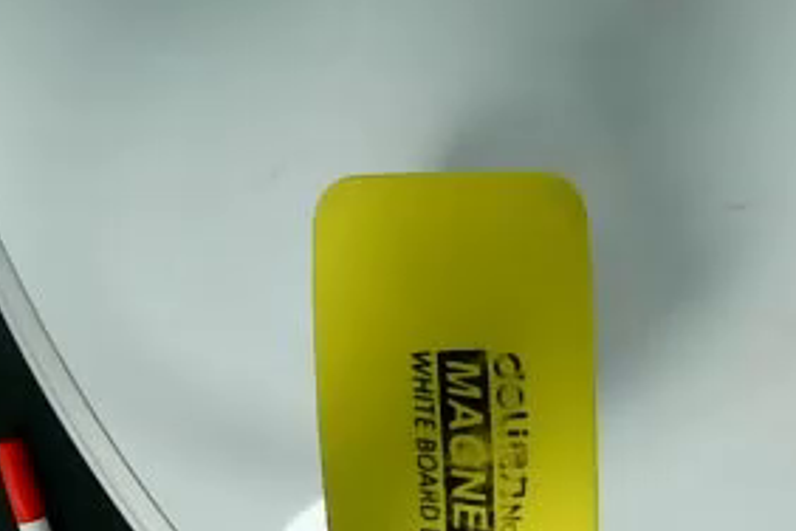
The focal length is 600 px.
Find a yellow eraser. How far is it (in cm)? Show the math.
Location: (455, 314)
Edge pixels: (324, 464), (595, 456)
Apparent size = sqrt((595 - 324)^2 + (464 - 456)^2) = 271 px
True size ≈ 4.3 cm
Distance = focal length * true size / apparent size = 600 * 4.3 / 271 = 9.5 cm
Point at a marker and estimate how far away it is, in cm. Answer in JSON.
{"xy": [15, 464], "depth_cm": 20.1}
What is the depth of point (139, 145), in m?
0.201
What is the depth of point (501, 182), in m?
0.097
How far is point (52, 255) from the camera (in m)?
0.202
